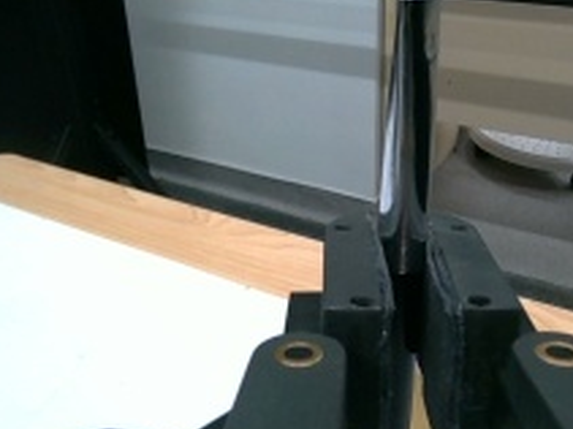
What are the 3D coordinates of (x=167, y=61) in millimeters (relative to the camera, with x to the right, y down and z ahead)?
(-338, -442, 1751)

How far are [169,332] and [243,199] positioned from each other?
54.77 inches

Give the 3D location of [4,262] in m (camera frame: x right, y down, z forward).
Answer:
(-0.199, 0.034, 0.438)

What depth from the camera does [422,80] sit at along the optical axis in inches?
3.50

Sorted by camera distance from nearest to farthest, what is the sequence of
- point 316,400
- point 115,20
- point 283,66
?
point 316,400
point 115,20
point 283,66

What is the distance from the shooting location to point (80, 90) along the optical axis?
1.493m

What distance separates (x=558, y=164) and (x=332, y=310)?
177.6 cm

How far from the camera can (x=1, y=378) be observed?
13.22 inches

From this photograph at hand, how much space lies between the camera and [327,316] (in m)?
0.078

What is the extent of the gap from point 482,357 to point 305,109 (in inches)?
59.58

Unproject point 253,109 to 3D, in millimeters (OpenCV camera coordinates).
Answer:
(-84, -288, 1652)

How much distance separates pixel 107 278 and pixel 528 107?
1119 mm

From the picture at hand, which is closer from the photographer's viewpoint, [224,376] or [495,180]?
[224,376]

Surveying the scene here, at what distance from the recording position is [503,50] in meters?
1.233

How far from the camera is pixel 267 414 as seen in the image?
0.198ft

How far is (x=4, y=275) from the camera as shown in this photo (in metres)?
0.425

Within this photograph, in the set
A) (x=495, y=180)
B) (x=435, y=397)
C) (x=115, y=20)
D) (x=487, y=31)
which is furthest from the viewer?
(x=495, y=180)

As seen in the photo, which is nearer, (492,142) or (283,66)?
(283,66)

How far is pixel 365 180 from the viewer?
61.31 inches

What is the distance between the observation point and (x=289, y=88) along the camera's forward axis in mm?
1556

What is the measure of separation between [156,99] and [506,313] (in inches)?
73.10

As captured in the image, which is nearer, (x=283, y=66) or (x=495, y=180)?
(x=283, y=66)

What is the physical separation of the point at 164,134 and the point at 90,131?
361 mm
